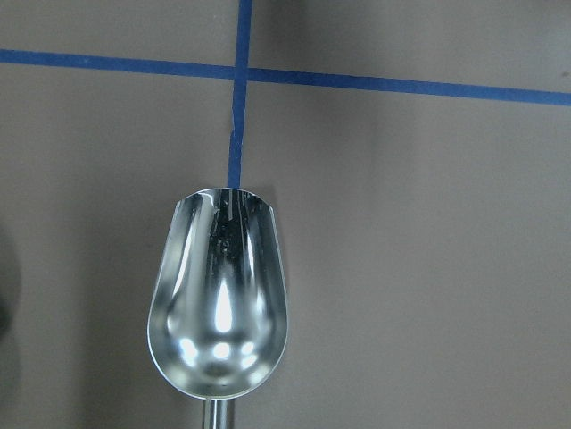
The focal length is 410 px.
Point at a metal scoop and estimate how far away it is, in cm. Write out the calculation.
Location: (217, 330)
Edges: (151, 308), (285, 308)
Size in pixels = 285 - 151 = 134 px
True size ~ 9.6 cm
Depth = focal length * true size / size in pixels = 410 * 9.6 / 134 = 29.4 cm
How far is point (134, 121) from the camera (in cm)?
31.7
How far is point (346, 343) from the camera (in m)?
0.330
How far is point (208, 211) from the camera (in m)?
0.308
